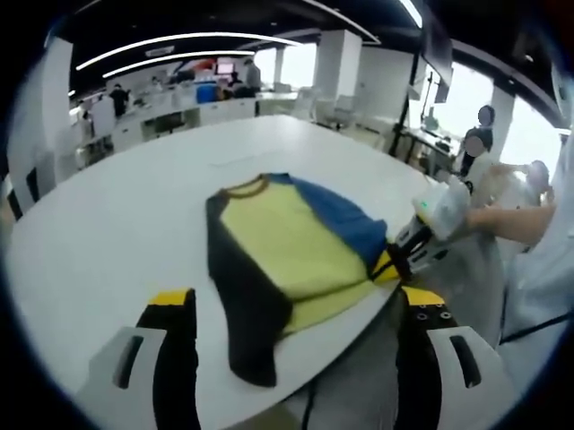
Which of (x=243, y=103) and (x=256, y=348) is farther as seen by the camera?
(x=243, y=103)

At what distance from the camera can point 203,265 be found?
28.4cm

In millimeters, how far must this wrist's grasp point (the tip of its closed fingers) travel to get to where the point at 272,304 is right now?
128

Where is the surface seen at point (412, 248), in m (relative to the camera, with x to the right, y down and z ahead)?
(0.185, 0.060, 0.255)

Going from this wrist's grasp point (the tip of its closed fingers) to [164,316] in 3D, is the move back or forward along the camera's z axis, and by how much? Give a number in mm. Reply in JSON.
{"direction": "back", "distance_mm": 52}

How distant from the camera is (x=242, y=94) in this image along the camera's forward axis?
2.294 m

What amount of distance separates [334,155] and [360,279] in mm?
549

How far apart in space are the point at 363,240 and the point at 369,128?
5.391 m

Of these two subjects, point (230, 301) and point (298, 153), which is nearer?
point (230, 301)

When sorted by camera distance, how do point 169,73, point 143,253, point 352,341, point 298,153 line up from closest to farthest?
point 352,341 < point 143,253 < point 298,153 < point 169,73

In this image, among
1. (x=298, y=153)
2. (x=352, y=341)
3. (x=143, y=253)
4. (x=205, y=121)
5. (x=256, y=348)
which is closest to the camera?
(x=256, y=348)

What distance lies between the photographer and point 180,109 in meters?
1.748

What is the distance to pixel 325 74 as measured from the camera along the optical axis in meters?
3.582

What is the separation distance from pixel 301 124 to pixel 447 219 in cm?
109.1

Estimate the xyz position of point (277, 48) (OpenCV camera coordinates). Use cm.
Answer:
(-65.9, -626.0, 535.3)

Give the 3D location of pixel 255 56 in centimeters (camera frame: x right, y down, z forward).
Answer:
(-174.6, -681.1, 625.1)

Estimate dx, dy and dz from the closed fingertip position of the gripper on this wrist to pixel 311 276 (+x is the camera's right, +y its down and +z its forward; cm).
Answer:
(2.8, 4.9, 15.2)

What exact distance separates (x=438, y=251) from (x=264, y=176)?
44.5 cm

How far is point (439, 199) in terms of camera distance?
18.8 centimetres

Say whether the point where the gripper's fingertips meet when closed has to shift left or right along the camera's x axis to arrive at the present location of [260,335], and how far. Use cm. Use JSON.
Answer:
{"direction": "left", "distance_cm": 3.9}

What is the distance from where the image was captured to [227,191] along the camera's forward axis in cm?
45.1

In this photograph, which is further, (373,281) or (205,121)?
(205,121)

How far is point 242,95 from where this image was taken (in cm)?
229.5

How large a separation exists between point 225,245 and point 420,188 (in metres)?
0.664

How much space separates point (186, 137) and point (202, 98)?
5.500 ft

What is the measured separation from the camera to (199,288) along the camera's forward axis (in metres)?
0.251

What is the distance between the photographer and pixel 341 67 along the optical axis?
321.5 cm
